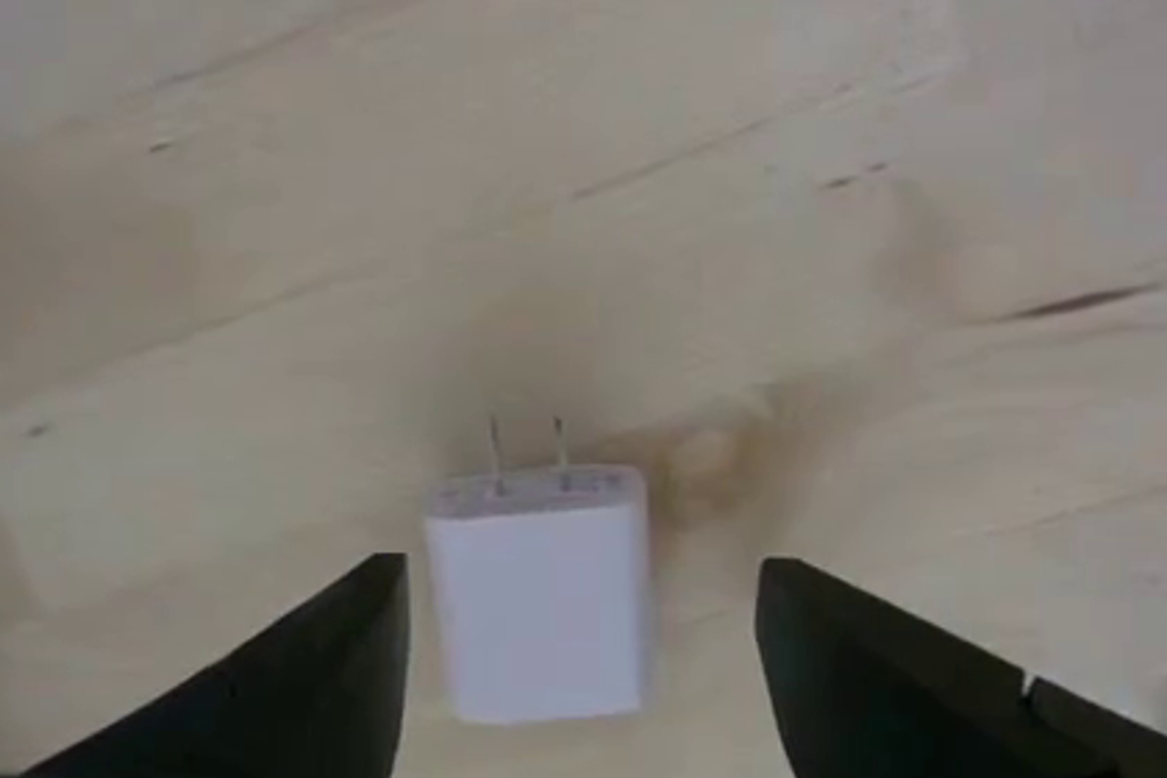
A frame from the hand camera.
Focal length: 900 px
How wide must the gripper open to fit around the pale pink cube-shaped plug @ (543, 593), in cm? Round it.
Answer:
Around 4 cm, I'd say.
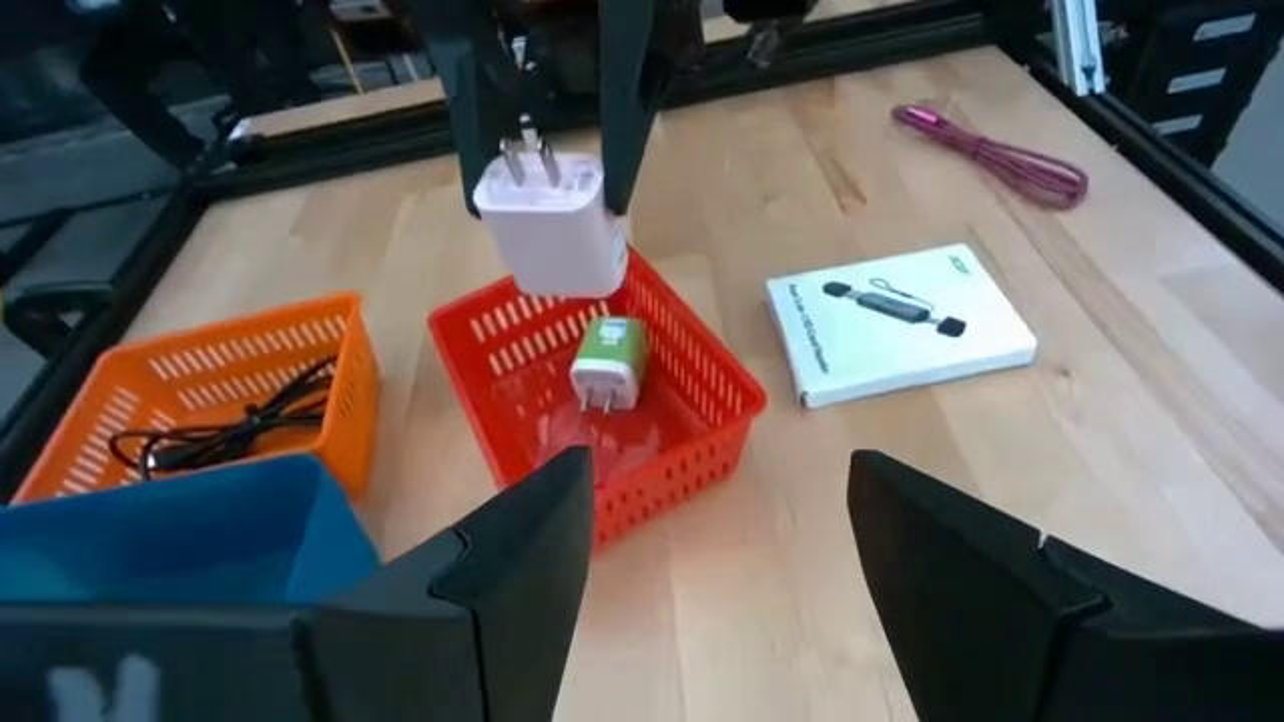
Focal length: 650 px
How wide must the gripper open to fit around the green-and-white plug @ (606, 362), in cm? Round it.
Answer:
Around 4 cm, I'd say.
